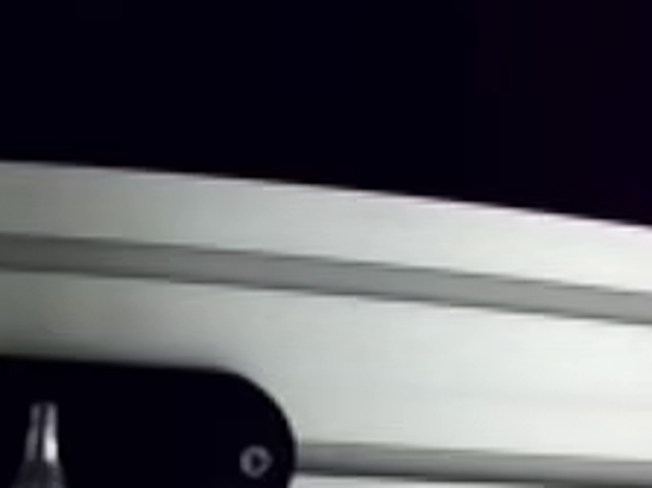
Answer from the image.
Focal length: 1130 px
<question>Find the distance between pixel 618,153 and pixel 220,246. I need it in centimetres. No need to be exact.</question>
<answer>12 centimetres</answer>
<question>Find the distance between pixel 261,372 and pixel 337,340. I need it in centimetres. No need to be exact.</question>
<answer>2 centimetres</answer>
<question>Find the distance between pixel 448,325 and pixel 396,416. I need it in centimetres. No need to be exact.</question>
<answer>3 centimetres</answer>
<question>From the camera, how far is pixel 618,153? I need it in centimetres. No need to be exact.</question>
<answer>33 centimetres</answer>
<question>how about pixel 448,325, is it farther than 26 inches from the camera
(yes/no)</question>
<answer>no</answer>
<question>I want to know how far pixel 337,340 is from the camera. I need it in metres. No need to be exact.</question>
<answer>0.31 metres</answer>
